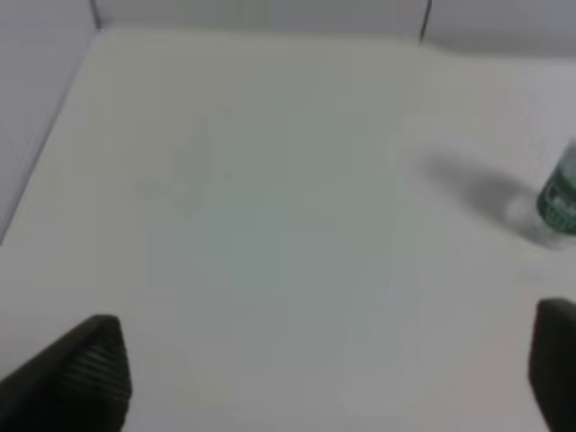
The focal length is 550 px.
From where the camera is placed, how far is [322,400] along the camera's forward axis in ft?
1.243

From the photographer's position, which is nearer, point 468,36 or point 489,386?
point 489,386

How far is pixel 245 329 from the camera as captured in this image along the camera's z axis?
41.2 cm

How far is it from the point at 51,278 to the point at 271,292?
0.565 feet

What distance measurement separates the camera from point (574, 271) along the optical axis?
46.2 centimetres

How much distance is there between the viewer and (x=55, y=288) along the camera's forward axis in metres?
0.426

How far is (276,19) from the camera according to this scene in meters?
0.668

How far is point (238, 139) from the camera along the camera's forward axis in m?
0.542

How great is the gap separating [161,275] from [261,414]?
0.452 feet

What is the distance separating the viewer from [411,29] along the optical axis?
0.674 m

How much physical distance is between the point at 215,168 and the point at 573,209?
1.007ft

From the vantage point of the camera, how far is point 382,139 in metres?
0.555

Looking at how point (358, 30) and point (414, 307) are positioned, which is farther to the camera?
point (358, 30)

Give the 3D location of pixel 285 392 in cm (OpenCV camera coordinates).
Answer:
(-0.1, 12.5, 38.1)

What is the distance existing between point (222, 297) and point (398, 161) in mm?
224

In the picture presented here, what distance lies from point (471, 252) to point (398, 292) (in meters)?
0.080

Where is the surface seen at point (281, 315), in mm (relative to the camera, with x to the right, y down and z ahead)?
(-4, 79, 422)

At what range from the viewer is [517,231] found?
0.489 meters

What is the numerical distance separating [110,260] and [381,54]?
41.8 cm

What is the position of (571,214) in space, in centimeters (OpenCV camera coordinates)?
(22.7, 0.1, 44.2)
